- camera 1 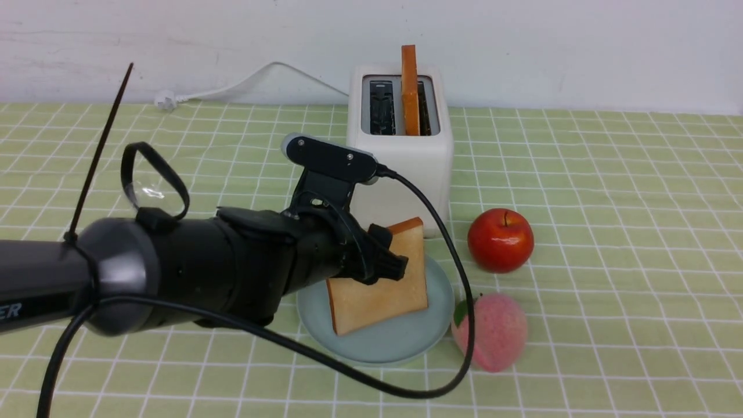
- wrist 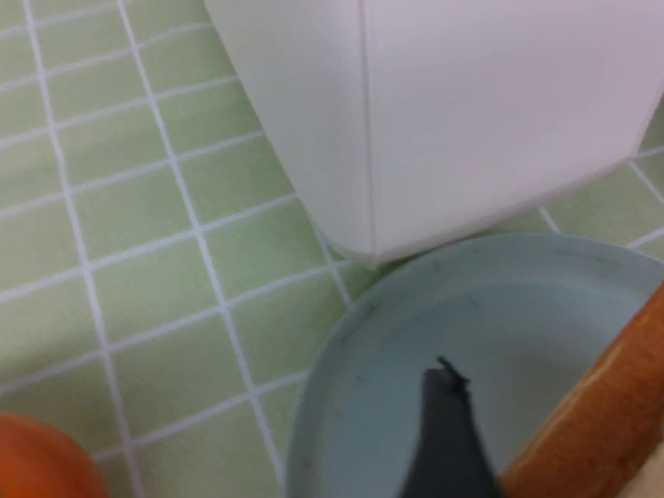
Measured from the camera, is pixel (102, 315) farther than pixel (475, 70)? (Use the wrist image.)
yes
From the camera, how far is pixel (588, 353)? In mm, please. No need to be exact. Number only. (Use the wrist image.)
237
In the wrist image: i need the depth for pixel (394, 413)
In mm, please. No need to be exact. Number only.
227
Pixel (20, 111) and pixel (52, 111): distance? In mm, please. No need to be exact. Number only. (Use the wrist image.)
16
